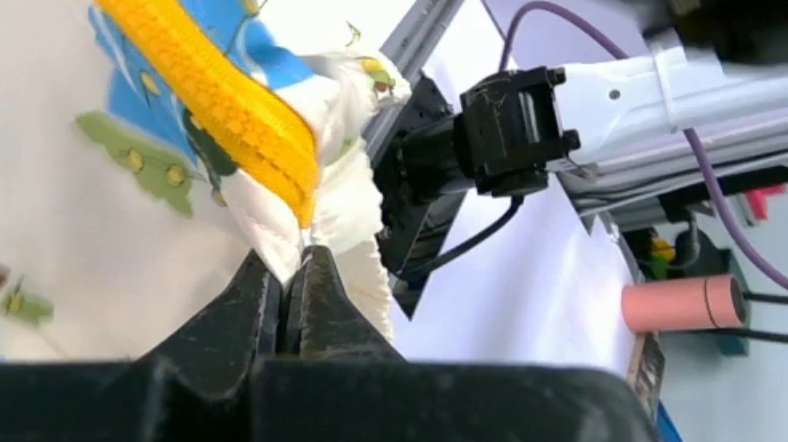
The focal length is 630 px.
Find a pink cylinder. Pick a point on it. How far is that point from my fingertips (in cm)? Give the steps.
Where the fingertips would meet: pixel (297, 258), depth ~ 14.9 cm
Pink cylinder: pixel (695, 301), depth ~ 79.6 cm
Ahead = object depth - fingertip depth = 79.6 - 14.9 = 64.7 cm
Right of the fingertips ~ 48.6 cm
Down from the fingertips ~ 13.0 cm
Straight-line distance = sqrt(ahead**2 + right**2 + down**2) = sqrt(64.7**2 + 48.6**2 + 13.0**2) = 82.0 cm
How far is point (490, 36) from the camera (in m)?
0.74
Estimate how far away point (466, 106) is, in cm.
46.6
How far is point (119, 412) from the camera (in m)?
0.04
